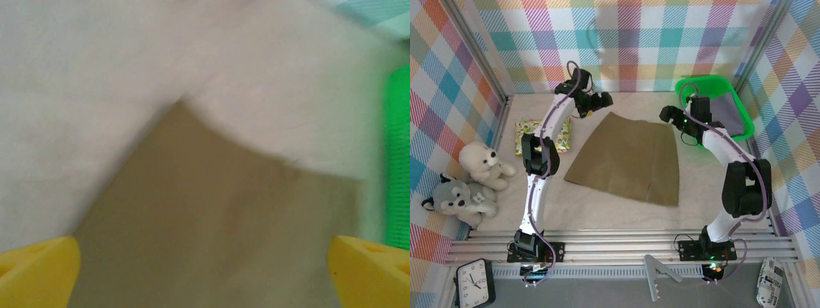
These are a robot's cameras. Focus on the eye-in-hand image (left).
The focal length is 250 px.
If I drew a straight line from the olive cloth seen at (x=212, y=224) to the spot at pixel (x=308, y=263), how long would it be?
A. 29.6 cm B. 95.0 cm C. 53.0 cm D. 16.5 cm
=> D.
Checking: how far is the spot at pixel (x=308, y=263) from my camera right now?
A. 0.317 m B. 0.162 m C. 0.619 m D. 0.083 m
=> A.
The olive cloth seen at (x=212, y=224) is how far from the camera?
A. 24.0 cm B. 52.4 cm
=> A.
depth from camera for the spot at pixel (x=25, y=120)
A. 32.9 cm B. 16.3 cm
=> B.
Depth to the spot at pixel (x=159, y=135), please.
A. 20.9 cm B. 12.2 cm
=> A.
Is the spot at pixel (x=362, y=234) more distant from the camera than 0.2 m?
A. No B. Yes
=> B.
